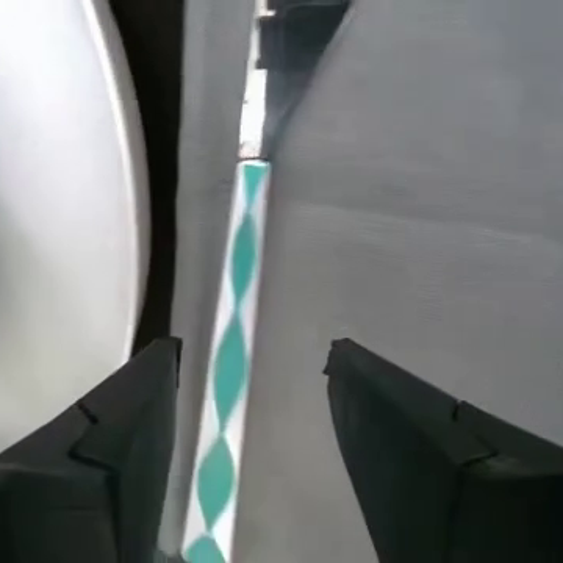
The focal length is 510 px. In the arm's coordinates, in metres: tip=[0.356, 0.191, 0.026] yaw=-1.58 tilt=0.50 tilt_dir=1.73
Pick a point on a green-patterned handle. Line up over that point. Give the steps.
Green-patterned handle: pixel (229, 368)
Going straight down, the gripper lands at: (302, 317)
Gap right in the picture ≈ -0.018 m
Gap up in the picture ≈ -0.017 m
Picture right, in the arm's axes = (cos(yaw), sin(yaw)) = (cos(-1.58), sin(-1.58)) = (-0.009, -1.000)
Picture up, in the arm's axes = (-sin(yaw), cos(yaw)) = (1.000, -0.009)
Move = gap right × picture right + gap up × picture up = -0.018 × (-0.009, -1.000) + (-0.017) × (1.000, -0.009) = (-0.017, 0.018) m
Target = tip + move = (0.356, 0.191) + (-0.017, 0.018) = (0.339, 0.209) m
Length of the move = √((-0.017)² + 0.018²) = 0.025 m
Lined up before moving (within 0.02 m)? 0.025 ≥ 0.02, so no
